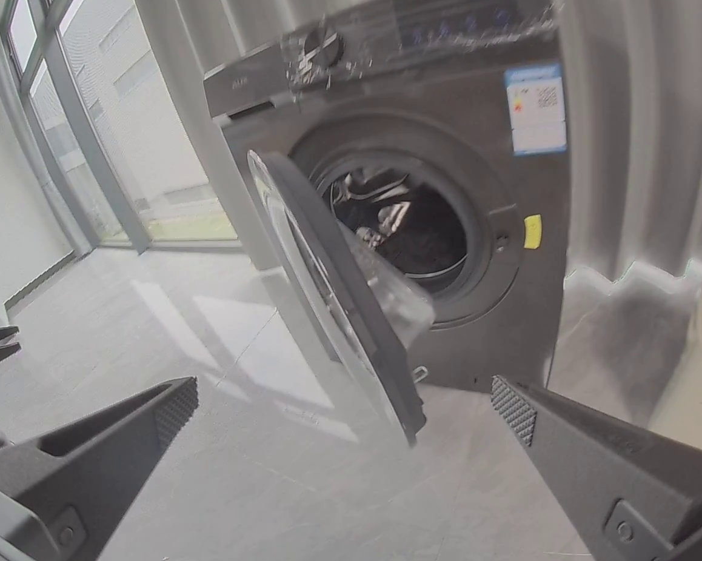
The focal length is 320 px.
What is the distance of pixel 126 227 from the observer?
7.381ft

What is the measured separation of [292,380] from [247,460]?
270 mm

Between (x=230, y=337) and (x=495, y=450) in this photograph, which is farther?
(x=230, y=337)

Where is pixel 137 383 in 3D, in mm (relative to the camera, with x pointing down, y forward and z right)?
(446, 1115, -845)

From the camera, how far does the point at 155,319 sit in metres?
1.468

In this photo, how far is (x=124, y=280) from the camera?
2036 millimetres

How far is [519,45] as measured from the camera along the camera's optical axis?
0.872ft

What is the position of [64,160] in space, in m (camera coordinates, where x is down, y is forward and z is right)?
(-1.154, 2.472, -3.103)

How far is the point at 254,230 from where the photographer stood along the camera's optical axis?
53.88 inches

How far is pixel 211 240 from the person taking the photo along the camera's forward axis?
1953 millimetres

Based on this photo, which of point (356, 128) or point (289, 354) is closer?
point (356, 128)

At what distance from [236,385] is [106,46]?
2085mm

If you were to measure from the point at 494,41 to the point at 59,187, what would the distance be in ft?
13.656

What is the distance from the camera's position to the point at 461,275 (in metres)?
0.538

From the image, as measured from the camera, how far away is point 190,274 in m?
1.786

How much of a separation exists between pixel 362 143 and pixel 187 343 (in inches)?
46.08

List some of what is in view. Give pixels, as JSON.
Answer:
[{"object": "drum", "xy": [399, 223]}]
